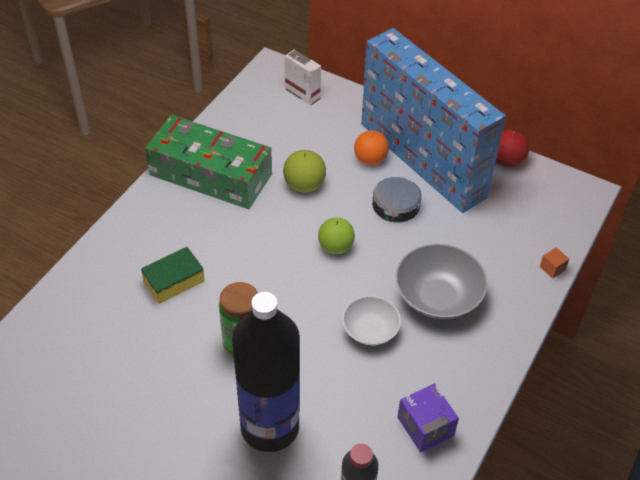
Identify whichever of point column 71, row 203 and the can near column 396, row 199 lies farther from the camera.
point column 71, row 203
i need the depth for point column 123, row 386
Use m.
1.46 meters
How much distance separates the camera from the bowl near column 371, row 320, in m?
1.54 meters
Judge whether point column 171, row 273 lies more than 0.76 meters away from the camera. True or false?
true
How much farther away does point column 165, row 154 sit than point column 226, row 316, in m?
0.26 meters
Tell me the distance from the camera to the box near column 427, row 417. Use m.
1.37 meters
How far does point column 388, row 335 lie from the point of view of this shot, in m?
1.51 meters
